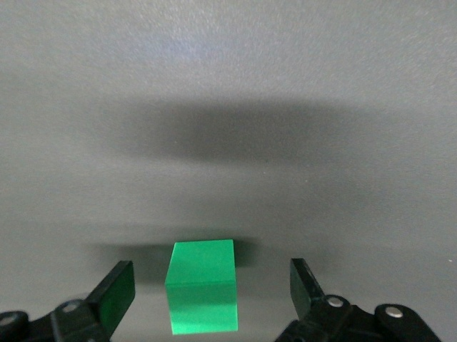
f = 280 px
- how far is the green cube away from the gripper tips
- Close to 3 cm.
